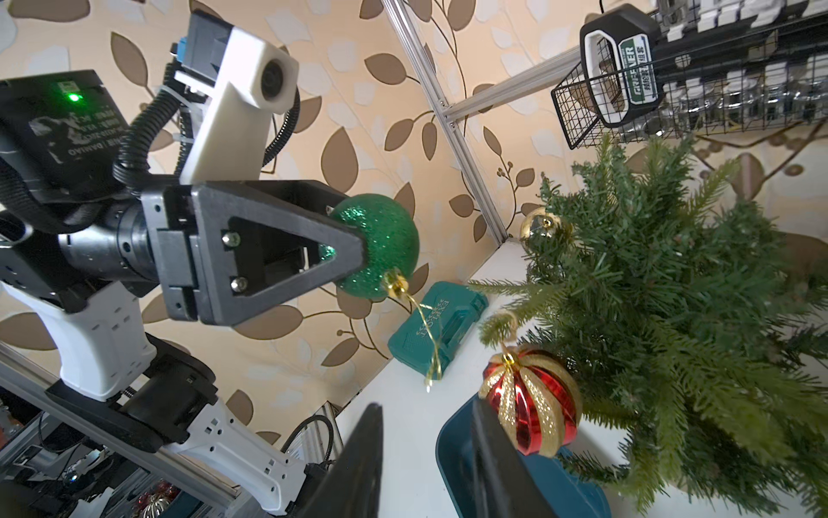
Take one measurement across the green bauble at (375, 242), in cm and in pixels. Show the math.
True size ~ 5.4 cm
Opposite edges: (371, 193), (380, 296)
Size in pixels = sqrt((380 - 371)**2 + (296 - 193)**2) = 103 px
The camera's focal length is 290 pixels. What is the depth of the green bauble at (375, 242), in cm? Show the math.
Depth = focal length * true size / size in pixels = 290 * 5.4 / 103 = 15.2 cm
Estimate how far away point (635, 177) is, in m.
0.21
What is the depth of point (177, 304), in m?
0.16
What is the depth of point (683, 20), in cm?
27.1
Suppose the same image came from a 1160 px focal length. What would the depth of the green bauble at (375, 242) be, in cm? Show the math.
Depth = focal length * true size / size in pixels = 1160 * 5.4 / 103 = 60.8 cm
